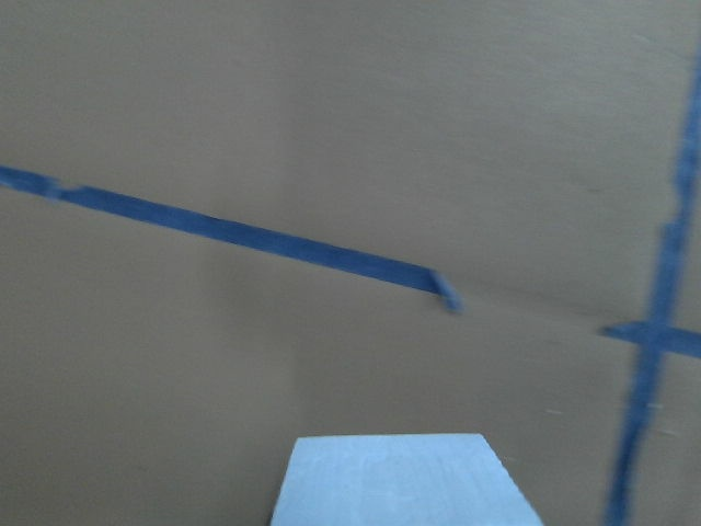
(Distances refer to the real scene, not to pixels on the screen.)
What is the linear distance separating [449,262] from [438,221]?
0.058 ft

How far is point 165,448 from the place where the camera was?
8.91 inches

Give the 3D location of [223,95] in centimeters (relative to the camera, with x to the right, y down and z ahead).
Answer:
(-5.7, -7.4, 22.7)

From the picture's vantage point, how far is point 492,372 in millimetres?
209

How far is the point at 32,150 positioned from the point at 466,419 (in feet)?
0.762

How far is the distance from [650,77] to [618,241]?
0.223ft

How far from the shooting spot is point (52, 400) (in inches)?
9.21

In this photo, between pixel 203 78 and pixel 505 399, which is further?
pixel 203 78

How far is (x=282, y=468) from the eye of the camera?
21.9 centimetres

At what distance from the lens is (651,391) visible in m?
0.201

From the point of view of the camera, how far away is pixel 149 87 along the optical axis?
0.232 m

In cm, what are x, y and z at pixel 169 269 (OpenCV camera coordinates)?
(-8.2, 0.3, 22.8)

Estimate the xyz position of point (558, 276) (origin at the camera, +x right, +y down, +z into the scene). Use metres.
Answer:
(0.084, 0.006, 0.207)

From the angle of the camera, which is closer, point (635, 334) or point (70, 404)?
point (635, 334)

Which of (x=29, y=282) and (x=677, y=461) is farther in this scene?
(x=29, y=282)

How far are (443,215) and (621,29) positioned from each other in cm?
10.5

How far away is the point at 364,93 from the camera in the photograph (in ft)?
0.720

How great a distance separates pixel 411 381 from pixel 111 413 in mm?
137

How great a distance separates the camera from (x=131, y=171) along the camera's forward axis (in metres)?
0.232

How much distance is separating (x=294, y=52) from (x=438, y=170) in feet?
0.272

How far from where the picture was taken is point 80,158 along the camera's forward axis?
23.5 cm
